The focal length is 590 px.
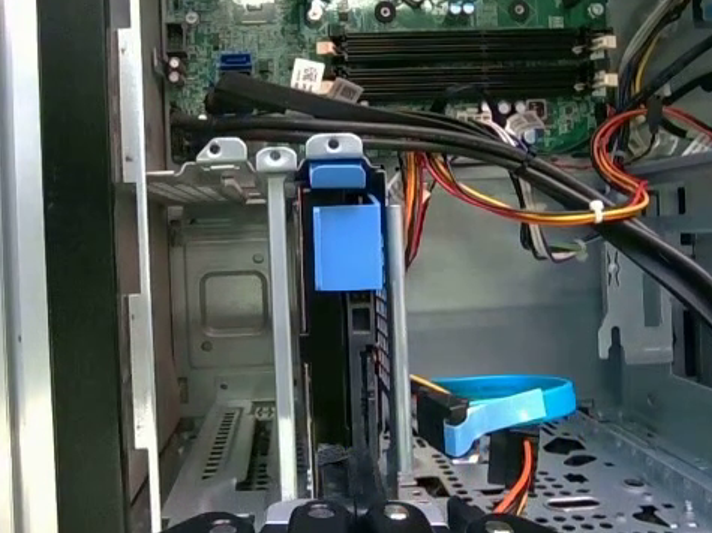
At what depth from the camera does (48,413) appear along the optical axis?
32.1 cm

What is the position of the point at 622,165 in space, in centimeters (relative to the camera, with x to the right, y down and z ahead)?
(14.0, -5.4, 32.0)

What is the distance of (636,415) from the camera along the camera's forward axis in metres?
0.335

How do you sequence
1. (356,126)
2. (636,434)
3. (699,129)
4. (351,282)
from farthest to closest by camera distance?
(636,434) → (699,129) → (356,126) → (351,282)

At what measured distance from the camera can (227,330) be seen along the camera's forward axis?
32.9cm

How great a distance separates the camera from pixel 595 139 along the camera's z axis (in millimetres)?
306

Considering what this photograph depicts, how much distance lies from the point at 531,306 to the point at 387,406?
0.182 meters

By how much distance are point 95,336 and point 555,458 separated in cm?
22.2

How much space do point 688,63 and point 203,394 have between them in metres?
0.318

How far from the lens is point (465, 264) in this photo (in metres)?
0.345

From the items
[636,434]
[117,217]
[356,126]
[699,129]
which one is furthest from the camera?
[636,434]

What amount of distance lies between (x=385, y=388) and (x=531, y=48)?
0.729ft

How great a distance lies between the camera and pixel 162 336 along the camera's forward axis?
0.960 ft

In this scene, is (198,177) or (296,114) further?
(296,114)

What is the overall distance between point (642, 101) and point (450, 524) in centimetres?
28.2

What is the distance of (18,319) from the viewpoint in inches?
12.53

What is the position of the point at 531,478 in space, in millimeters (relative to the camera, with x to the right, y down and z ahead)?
(54, 66, 192)

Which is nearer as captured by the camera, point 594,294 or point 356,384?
point 356,384

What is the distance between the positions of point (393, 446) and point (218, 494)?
67 millimetres

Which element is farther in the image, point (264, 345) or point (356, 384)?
point (264, 345)

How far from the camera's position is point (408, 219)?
267 millimetres

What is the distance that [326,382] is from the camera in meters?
0.186

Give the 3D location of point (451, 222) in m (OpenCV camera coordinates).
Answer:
(0.054, -0.026, 0.344)
